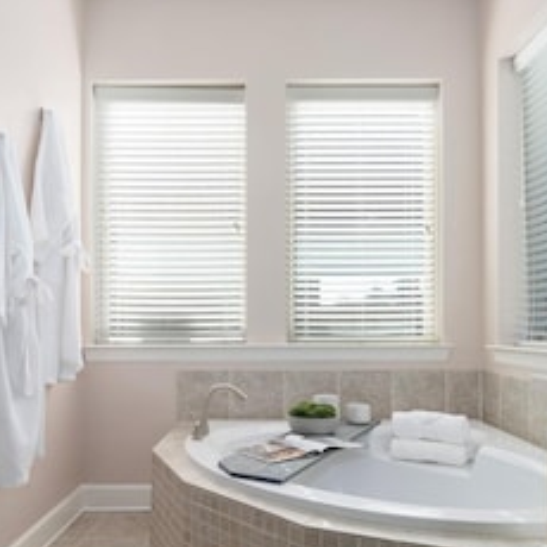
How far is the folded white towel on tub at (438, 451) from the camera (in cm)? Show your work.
Edges: (387, 450), (475, 454)
Physical size ≈ 34.6 cm
Apparent size = √((475 - 387)² + (454 - 450)²) = 88 px
Focal length ≈ 560 px
Distance from the camera = focal length × physical size / apparent size = 560 × 34.6 / 88 = 220.2 cm
